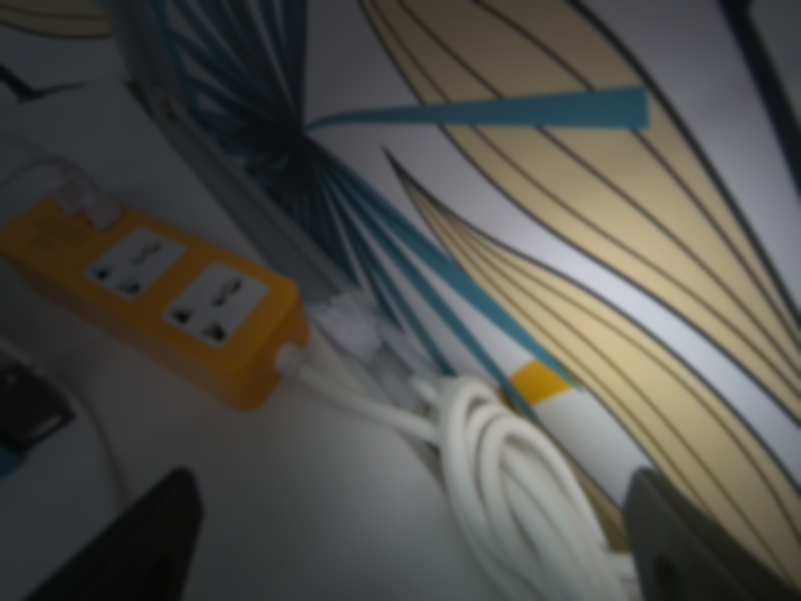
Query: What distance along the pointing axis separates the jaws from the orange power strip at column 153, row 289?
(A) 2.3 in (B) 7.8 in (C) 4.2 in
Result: (C) 4.2 in
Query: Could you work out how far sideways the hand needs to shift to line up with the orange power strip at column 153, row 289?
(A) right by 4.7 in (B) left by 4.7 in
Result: (B) left by 4.7 in
